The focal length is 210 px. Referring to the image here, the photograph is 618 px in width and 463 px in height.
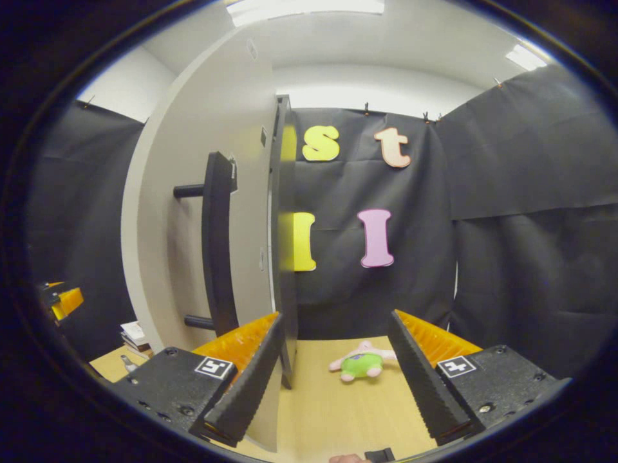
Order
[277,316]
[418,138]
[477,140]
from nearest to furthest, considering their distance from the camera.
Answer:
1. [277,316]
2. [477,140]
3. [418,138]

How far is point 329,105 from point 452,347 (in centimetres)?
131.7

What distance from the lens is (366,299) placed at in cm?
89.1

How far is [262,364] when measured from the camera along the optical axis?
0.293ft

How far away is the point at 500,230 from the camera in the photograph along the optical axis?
55.7 cm

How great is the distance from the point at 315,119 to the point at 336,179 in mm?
446

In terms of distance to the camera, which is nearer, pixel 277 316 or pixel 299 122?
pixel 277 316

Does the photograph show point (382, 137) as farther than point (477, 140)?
Yes

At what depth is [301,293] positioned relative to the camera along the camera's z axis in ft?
3.121

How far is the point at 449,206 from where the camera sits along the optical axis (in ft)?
2.739

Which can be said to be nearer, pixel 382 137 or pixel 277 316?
pixel 277 316

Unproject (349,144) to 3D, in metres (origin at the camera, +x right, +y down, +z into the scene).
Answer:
(0.199, -0.514, 0.970)

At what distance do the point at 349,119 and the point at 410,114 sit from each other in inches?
14.50

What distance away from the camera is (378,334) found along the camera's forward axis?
87.6 cm

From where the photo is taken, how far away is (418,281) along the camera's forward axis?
0.847 meters

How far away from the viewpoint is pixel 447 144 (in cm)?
81.3

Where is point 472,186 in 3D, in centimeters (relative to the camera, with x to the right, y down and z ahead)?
(71.9, -23.6, 69.0)

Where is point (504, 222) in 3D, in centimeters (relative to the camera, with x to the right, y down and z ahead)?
(74.7, -4.6, 53.3)

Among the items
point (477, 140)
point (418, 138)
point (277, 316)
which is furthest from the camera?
point (418, 138)

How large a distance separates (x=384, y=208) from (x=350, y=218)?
0.169 m

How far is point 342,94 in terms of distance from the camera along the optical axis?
39.17 inches

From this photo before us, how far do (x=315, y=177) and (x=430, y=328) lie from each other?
962 mm

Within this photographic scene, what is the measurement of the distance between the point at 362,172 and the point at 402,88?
2.590 feet
